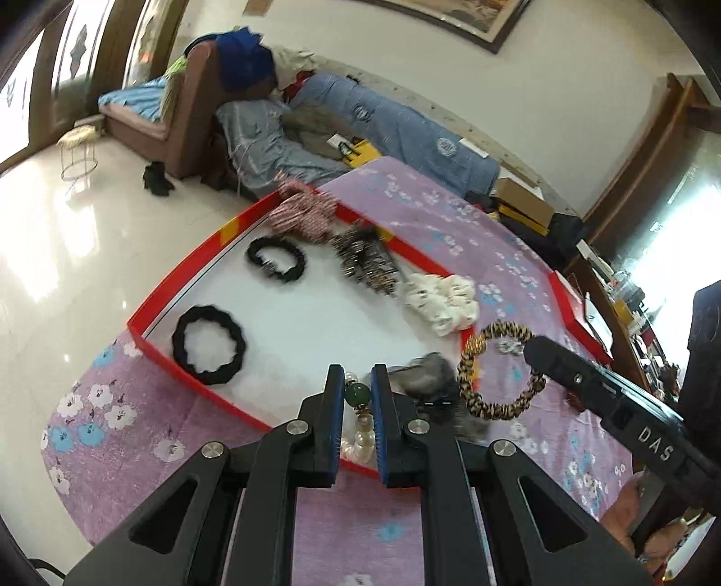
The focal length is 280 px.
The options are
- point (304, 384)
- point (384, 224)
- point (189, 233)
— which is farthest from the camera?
point (189, 233)

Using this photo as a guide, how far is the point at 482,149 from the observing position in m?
1.54

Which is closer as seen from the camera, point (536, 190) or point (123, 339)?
point (123, 339)

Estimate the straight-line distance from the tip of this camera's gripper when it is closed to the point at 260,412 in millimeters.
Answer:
80

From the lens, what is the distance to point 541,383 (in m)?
0.13

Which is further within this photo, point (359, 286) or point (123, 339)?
point (359, 286)

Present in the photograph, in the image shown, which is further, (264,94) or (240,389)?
(264,94)

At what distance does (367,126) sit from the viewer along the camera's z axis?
1.49 m

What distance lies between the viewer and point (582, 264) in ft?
3.69

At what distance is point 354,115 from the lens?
147.7cm

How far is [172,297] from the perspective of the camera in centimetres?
16.9

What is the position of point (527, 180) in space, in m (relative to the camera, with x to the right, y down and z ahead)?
(1.134, -0.817, 1.486)

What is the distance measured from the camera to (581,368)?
0.350 ft

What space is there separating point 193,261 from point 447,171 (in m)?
1.64

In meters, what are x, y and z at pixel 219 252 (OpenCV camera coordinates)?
(-0.121, -0.043, 0.217)

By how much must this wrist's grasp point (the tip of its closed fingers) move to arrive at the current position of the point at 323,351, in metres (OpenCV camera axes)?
(-0.027, 0.004, 0.084)

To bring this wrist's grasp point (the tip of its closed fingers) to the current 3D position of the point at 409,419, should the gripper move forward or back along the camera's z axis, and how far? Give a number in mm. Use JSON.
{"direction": "back", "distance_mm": 48}

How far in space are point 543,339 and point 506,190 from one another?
1.41 metres

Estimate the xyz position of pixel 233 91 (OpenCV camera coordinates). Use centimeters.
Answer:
(-73.7, -123.5, 116.1)

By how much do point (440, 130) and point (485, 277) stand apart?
146.2 centimetres

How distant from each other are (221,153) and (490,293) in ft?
5.34

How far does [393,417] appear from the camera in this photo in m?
0.08

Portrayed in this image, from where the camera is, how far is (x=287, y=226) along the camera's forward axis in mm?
252

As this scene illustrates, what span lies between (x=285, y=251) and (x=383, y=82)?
196.7 cm

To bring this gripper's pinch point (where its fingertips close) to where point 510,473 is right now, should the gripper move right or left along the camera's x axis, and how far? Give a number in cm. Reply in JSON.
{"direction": "right", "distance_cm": 3.9}

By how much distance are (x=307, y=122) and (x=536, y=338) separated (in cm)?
174.2

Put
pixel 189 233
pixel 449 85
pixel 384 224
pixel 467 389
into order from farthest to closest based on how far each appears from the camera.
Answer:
pixel 449 85 → pixel 189 233 → pixel 384 224 → pixel 467 389
